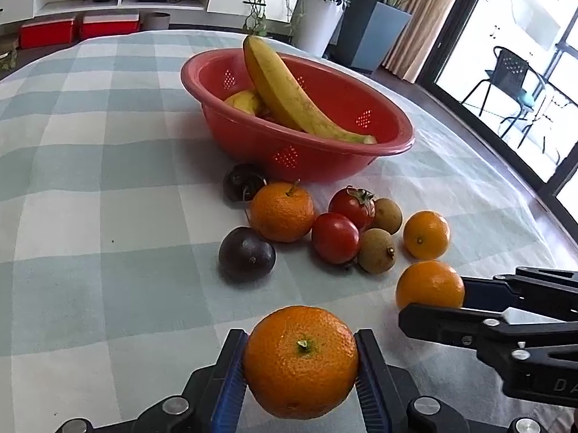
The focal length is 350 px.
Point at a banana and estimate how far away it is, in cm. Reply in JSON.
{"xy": [277, 86], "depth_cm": 27.9}
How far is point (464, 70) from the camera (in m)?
2.393
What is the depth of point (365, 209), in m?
0.231
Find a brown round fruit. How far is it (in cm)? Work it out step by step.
Pixel: (377, 245)
Edge pixels: (372, 273), (382, 229)
Apparent size = sqrt((382 - 372)^2 + (273 - 229)^2) = 45 px
Physical size: about 3.0 cm
Distance = focal length * physical size / apparent size = 350 * 3.0 / 45 = 23.3 cm
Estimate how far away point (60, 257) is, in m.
0.163
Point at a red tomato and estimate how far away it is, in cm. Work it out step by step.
Pixel: (333, 235)
Edge pixels: (335, 213), (335, 264)
Apparent size = 264 - 213 = 51 px
Physical size: about 3.2 cm
Distance = focal length * physical size / apparent size = 350 * 3.2 / 51 = 22.0 cm
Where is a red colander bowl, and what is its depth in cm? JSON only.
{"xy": [287, 155], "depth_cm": 22.7}
